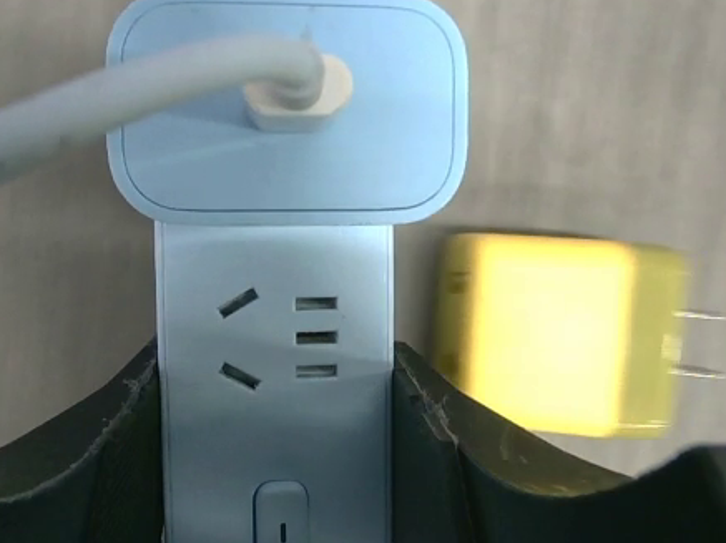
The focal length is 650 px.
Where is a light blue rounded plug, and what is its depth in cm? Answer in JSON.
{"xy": [286, 102], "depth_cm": 10.0}
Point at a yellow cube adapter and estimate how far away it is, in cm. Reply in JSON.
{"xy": [565, 334], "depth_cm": 13.2}
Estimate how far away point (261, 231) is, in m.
0.12
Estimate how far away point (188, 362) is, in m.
0.12
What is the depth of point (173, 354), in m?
0.12
